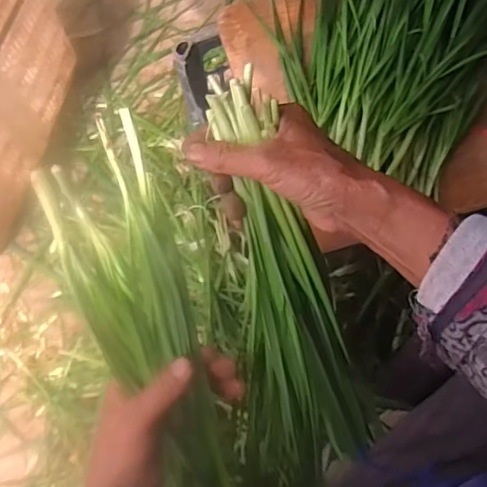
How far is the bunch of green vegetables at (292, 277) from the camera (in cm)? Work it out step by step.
Edge pixels: (217, 79), (315, 477)
Physical size ≈ 30.9 cm
Apparent size = sqrt((315 - 217)^2 + (477 - 79)^2) = 410 px
Focal length ≈ 530 px
Distance from the camera = focal length * physical size / apparent size = 530 * 30.9 / 410 = 39.9 cm
